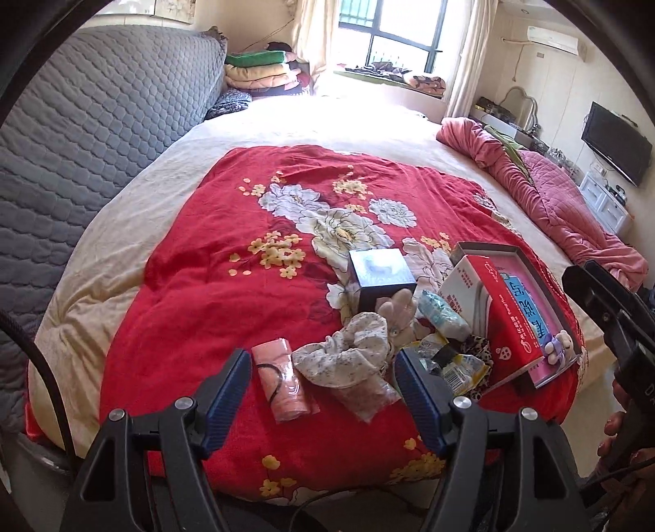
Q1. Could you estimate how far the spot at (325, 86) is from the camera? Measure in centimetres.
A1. The spot at (325, 86) sits about 196.0 cm away.

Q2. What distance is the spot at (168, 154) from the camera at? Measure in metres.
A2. I'd estimate 0.629 m.

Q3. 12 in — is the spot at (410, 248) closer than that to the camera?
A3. Nope

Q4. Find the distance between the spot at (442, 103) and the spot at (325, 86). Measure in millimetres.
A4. That's roughly 1522 mm.

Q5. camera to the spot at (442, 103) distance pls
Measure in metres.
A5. The spot at (442, 103) sits about 2.277 m away.

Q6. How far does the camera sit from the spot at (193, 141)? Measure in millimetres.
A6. It's 694 mm away.

